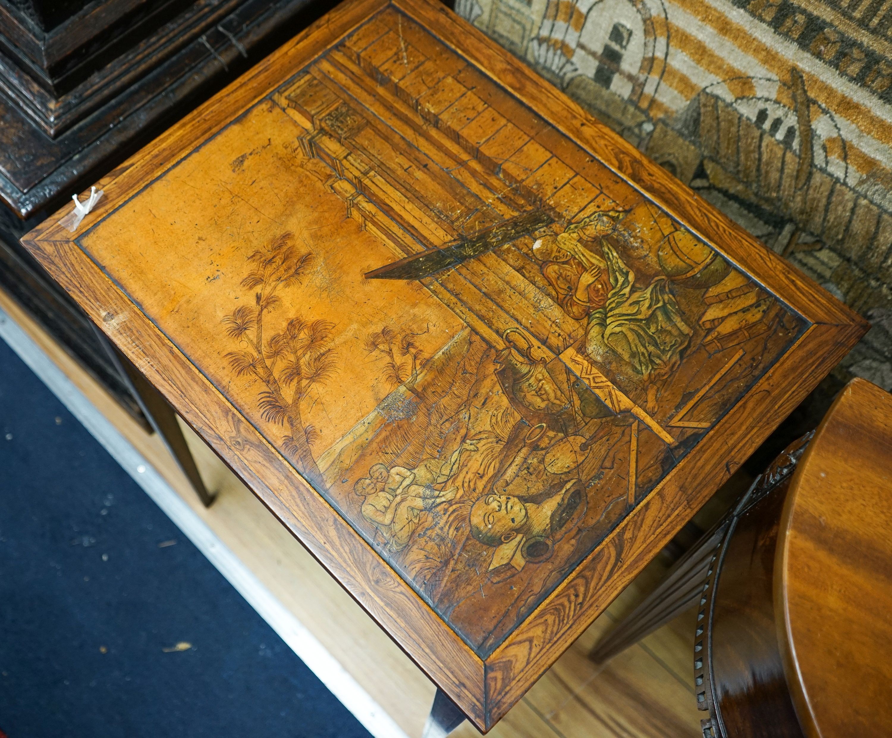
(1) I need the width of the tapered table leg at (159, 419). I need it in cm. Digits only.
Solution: 3.7
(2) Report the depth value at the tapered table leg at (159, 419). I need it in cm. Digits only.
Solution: 161.4
